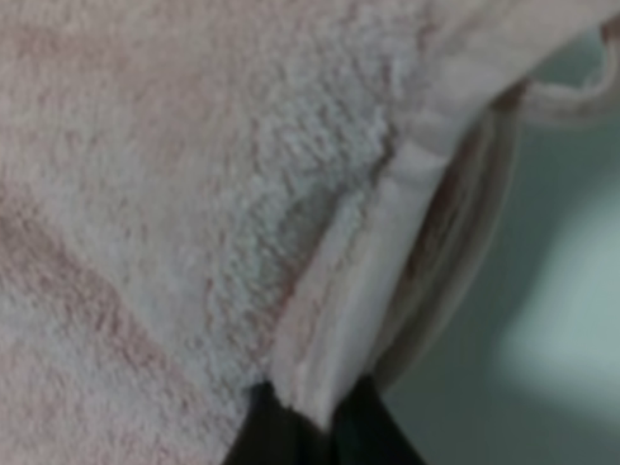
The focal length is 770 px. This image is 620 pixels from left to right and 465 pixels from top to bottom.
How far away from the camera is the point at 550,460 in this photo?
0.490ft

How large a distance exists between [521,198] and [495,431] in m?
0.04

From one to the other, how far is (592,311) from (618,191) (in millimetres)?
22

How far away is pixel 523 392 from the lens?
0.15 m

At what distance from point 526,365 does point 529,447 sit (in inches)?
0.66

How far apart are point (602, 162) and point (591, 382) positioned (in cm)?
4.0

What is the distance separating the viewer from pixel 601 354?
0.470ft

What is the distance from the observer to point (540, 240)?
141 millimetres

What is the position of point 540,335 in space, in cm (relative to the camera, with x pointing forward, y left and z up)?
(14.4, -4.2, -1.9)

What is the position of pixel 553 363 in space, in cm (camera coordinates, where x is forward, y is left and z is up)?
(14.5, -4.5, -2.4)

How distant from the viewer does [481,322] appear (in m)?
0.15

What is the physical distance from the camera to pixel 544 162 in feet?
0.46

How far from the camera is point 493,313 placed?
14.5 cm

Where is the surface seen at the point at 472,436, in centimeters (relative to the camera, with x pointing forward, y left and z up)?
(15.1, -3.1, -3.9)

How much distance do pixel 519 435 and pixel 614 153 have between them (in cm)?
5.5

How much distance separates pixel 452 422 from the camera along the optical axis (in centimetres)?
15.1

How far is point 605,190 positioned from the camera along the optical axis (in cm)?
13.7

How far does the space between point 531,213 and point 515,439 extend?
44mm
